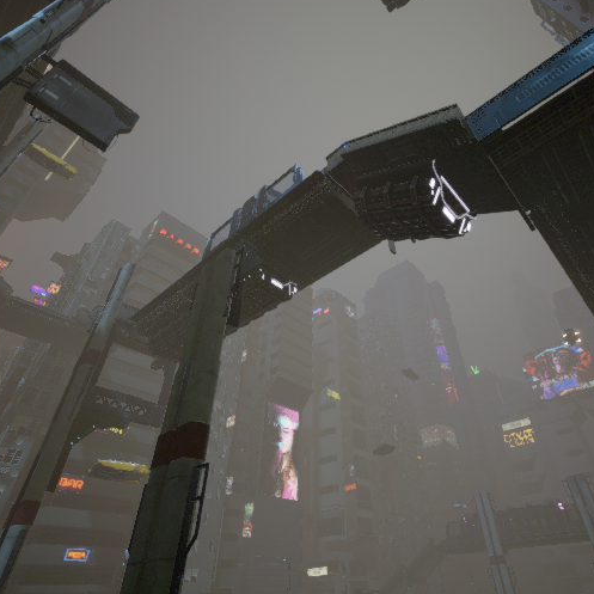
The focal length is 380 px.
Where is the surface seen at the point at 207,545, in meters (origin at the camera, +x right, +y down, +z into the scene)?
(-11.27, 32.08, 53.83)

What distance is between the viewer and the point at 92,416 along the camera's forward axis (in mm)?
27170

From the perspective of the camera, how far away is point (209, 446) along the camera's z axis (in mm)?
59762

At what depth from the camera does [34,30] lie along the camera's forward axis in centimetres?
1522

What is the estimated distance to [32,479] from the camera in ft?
76.6

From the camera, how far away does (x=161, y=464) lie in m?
13.3

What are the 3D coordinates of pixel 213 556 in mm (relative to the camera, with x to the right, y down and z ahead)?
(-10482, 33463, 53826)

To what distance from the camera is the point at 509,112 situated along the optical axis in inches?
431

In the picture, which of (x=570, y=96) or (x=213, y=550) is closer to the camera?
(x=570, y=96)

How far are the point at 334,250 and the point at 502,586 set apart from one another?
6001cm

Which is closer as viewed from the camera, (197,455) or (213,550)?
(197,455)

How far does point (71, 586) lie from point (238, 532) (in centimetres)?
2362

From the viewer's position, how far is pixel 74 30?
63.1ft

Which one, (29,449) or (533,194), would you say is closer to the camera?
(533,194)

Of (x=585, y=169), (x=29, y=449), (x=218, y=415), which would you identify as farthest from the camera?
(x=218, y=415)

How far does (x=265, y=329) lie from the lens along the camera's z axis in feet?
258

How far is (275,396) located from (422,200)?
199 feet

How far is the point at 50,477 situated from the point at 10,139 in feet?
174

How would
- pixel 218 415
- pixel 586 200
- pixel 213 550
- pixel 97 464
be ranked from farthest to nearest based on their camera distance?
1. pixel 218 415
2. pixel 213 550
3. pixel 97 464
4. pixel 586 200

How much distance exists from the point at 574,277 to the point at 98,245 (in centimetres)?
5974

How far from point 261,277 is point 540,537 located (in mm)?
60003

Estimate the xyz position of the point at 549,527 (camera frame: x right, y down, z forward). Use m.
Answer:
(35.71, 32.18, 53.23)

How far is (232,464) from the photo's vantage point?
63.5m
